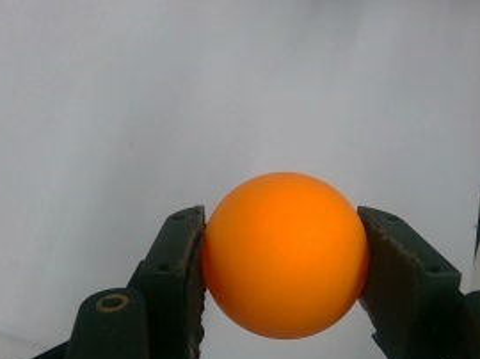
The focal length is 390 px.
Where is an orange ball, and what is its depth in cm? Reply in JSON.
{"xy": [285, 242], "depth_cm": 7.4}
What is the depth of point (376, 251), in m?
0.08
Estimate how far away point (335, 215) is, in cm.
7.9
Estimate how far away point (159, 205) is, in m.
0.28
